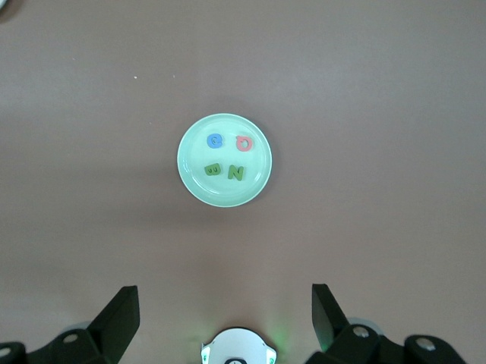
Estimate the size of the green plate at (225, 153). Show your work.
Actual span ≈ 19.8 cm
Edge pixels: (177, 160), (271, 160)
Apparent span = 271 - 177 = 94 px
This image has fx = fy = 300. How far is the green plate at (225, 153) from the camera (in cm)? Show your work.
Distance from the camera = focal length × actual span / apparent span = 300 × 19.8 / 94 = 63.2 cm
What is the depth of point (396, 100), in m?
0.599
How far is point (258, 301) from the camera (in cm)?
70.7
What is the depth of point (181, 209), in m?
0.667
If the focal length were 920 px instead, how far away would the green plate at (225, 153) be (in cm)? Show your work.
Distance from the camera = focal length × actual span / apparent span = 920 × 19.8 / 94 = 193.8 cm
